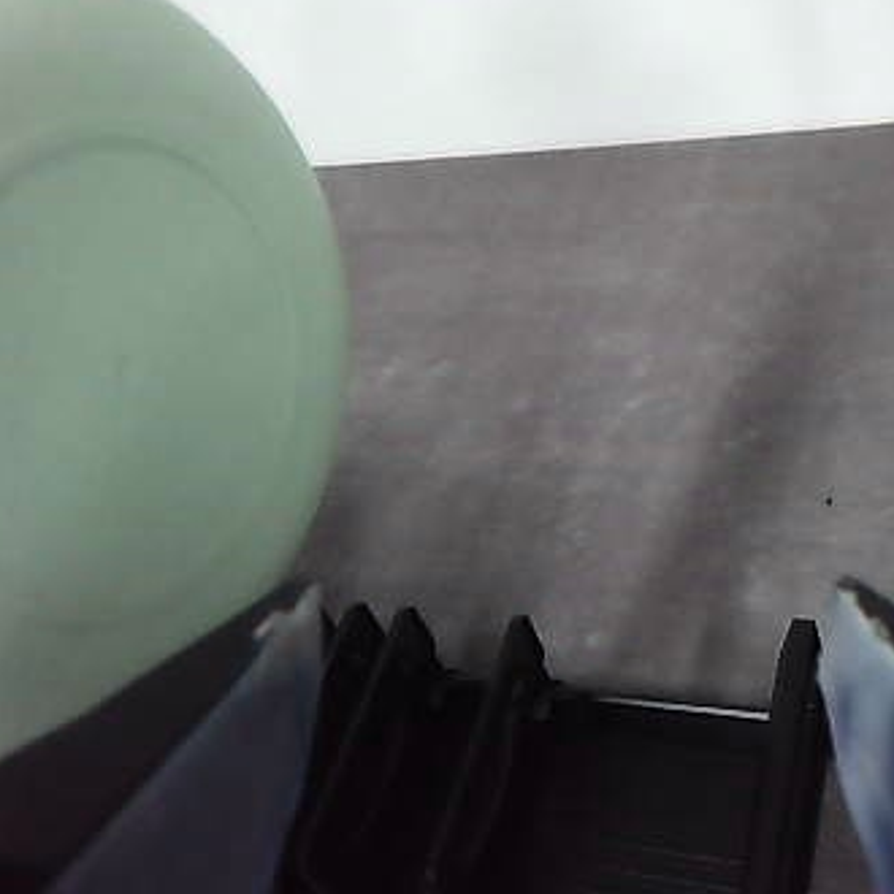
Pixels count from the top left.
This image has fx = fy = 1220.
Taken left-right from the claw, the rack located at <637, 814> is located 2.4 cm right.
From the end effector fingertips to the green plate located at <17, 350> it is 16.9 cm.
Projected onto the approach axis, the distance from the fingertips to the rack located at <637, 814> comes to 26.2 cm.
In this camera frame, the fingers aim at the rack located at <637, 814> once they move down.
